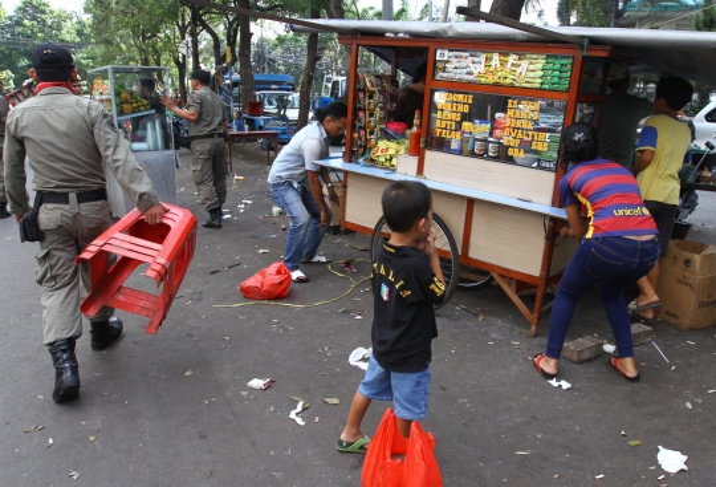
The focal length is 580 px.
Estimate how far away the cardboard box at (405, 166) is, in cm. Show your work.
Edges: (407, 153), (407, 175)
Actual size ≈ 19.3 cm
Apparent size = 175 - 153 = 22 px
Distance from the camera = focal length * actual size / apparent size = 580 * 19.3 / 22 = 508.8 cm
